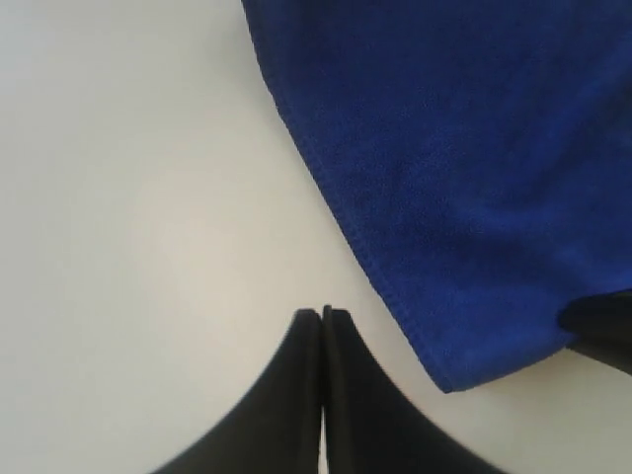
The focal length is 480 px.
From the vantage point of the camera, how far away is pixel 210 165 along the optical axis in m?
0.25

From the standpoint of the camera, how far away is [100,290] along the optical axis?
0.25 m

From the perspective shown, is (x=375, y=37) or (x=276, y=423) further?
(x=375, y=37)

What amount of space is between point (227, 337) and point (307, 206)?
7.8 centimetres

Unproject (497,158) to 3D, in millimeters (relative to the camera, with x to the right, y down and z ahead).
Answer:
(89, -28, 238)

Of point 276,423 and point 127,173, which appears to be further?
point 127,173

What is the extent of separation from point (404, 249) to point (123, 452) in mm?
177

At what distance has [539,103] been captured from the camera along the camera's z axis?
0.776ft

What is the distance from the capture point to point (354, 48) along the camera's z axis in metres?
0.24

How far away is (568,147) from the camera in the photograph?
0.23 m

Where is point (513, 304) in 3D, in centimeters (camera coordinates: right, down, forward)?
(9.4, 4.2, 23.0)

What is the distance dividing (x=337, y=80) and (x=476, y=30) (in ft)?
0.23

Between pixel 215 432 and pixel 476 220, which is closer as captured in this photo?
pixel 215 432

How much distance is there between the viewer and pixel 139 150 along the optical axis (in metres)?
0.25

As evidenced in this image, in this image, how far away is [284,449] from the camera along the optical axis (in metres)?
0.06

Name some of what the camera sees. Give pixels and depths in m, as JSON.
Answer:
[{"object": "towel", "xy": [474, 148], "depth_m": 0.238}]

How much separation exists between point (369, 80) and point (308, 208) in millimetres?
70

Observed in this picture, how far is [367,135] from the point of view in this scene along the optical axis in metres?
0.24
